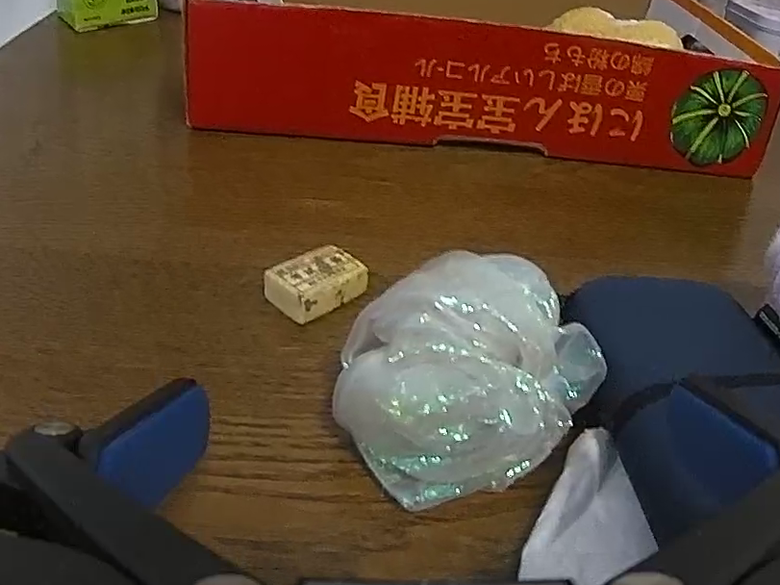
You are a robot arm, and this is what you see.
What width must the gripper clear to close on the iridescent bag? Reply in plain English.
I'd estimate 6.6cm.
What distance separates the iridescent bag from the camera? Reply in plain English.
Estimated at 16.4cm.
